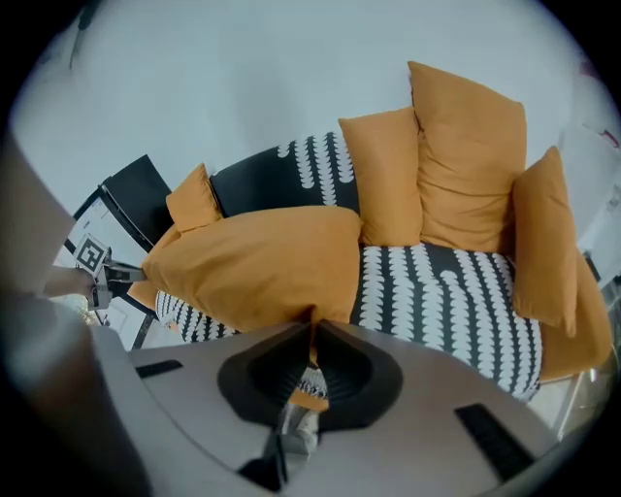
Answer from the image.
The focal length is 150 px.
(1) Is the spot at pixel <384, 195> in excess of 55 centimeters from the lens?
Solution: no
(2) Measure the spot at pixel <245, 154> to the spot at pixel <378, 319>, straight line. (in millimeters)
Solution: 724 millimeters
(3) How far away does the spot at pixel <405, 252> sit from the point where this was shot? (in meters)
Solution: 0.350 meters
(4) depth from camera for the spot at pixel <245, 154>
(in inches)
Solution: 20.3 inches
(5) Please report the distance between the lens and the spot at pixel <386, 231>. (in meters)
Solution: 0.358 meters
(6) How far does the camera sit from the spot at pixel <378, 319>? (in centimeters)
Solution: 26.6 centimeters
